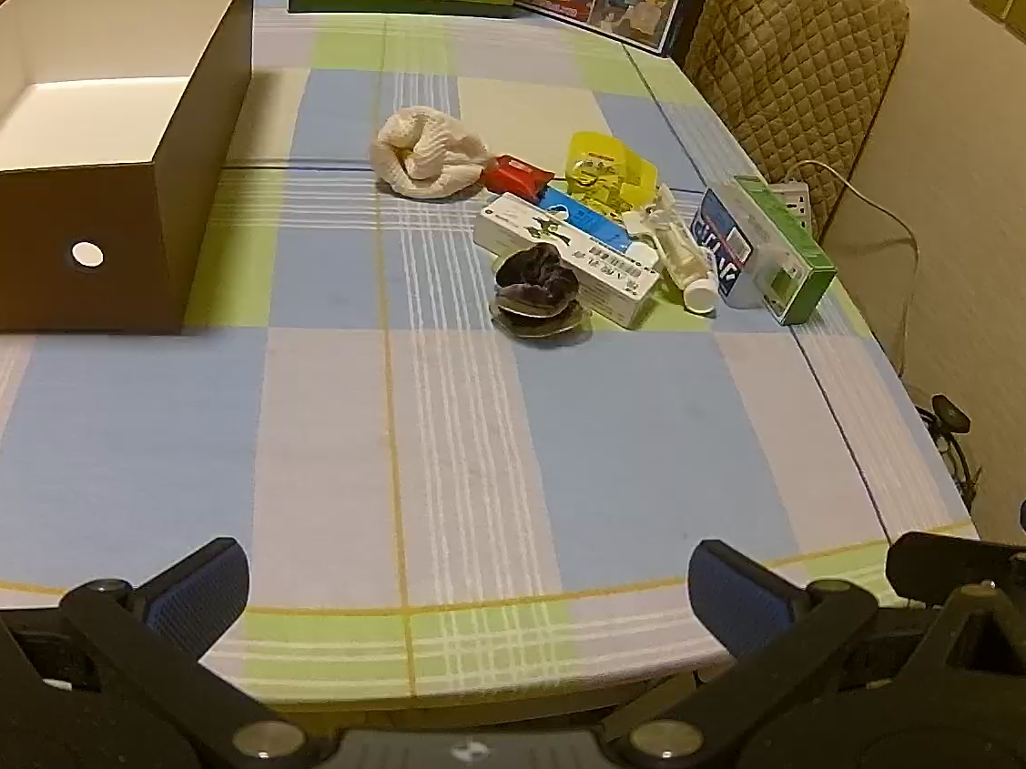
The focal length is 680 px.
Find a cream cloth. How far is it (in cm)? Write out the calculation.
Location: (429, 154)
Edge pixels: (408, 198), (450, 115)
Span in the image = sqrt((450 - 408)^2 + (198 - 115)^2) = 93 px
Real span: about 6.9 cm
Depth = focal length * real span / span in the image = 680 * 6.9 / 93 = 50.5 cm
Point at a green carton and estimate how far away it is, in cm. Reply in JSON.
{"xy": [788, 249], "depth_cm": 44.6}
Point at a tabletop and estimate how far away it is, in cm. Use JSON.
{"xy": [397, 422], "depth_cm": 36.0}
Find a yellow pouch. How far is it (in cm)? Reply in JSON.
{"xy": [606, 167], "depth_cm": 51.6}
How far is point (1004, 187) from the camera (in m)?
0.71
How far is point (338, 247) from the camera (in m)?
0.45
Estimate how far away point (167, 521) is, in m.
0.30
